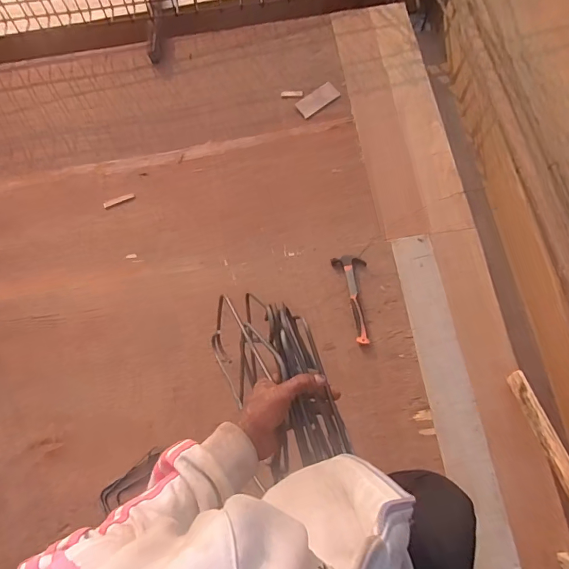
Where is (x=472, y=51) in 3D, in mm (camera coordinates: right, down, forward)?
(784, -975, 1794)

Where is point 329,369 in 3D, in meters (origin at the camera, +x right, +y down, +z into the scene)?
(0.154, 0.301, 1.466)

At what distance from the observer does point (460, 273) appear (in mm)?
1556

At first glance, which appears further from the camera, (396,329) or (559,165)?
(559,165)

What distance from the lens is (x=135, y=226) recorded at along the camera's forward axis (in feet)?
5.43

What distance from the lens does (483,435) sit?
134.9 cm

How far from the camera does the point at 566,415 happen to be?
1.55 metres

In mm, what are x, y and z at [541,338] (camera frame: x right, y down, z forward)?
(983, 209, 1651)

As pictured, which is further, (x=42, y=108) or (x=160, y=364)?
(x=42, y=108)

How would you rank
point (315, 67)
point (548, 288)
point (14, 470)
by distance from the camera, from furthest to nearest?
point (315, 67) > point (548, 288) > point (14, 470)

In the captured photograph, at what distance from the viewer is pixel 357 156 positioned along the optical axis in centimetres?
166.2

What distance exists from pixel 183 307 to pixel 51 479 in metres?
0.71

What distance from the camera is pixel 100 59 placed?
187.7cm

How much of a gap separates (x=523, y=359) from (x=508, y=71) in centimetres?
114.5

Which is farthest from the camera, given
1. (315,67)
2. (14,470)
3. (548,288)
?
(315,67)

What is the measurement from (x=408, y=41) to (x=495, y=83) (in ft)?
1.31

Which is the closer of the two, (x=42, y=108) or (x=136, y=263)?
(x=136, y=263)

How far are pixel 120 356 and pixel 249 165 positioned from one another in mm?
926

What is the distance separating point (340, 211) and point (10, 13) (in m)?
1.74

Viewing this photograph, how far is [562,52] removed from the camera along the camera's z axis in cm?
166.0

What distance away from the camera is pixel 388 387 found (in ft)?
4.67

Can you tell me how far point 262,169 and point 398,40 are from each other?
79.5 centimetres

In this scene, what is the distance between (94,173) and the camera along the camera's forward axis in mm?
1718
